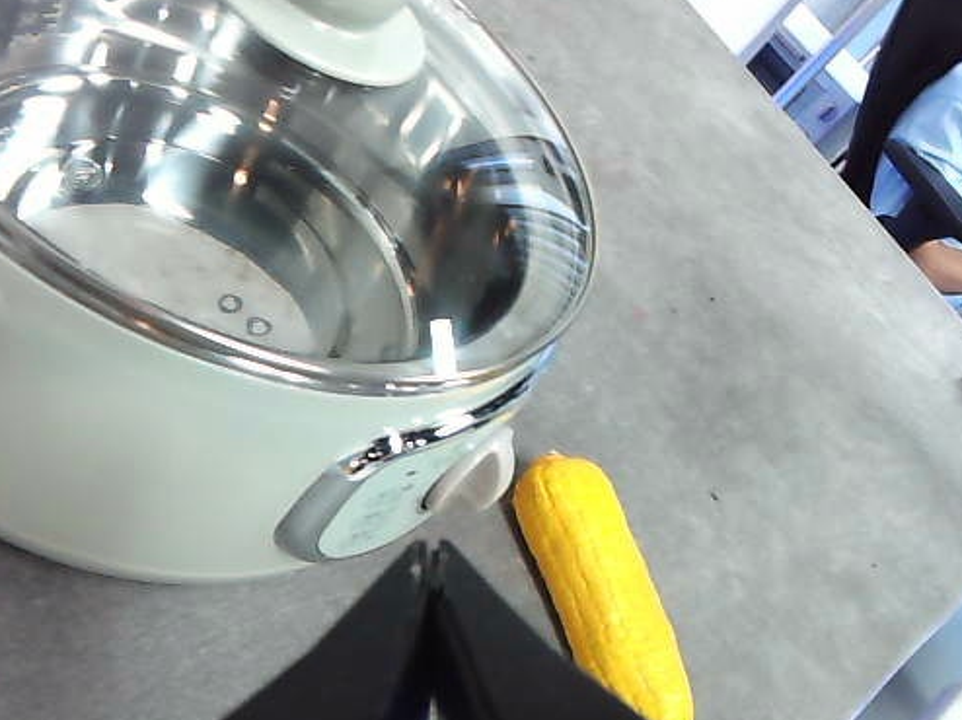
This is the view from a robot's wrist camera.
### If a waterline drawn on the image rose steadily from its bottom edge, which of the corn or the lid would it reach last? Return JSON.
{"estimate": "the lid"}

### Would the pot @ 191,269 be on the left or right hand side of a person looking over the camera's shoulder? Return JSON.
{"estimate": "left"}

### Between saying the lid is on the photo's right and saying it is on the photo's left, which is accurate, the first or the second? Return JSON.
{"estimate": "the second"}

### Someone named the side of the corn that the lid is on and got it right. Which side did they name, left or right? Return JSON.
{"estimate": "left"}

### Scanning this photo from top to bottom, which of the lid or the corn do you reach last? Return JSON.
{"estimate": "the corn"}

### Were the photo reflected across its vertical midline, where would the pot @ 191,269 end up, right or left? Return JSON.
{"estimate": "right"}

